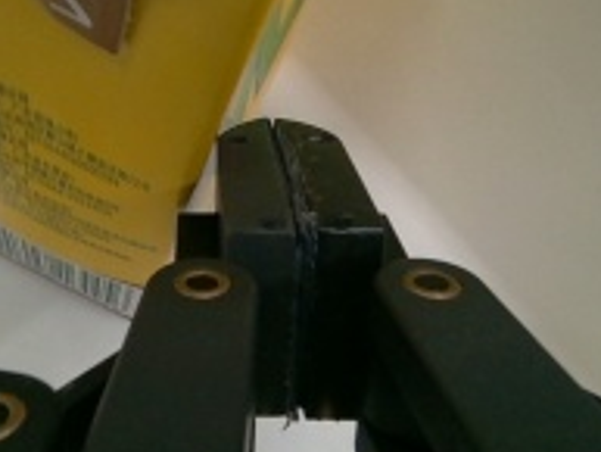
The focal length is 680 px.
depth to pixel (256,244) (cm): 7.9
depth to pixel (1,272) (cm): 13.9
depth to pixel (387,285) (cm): 7.5
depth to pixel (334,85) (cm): 17.0
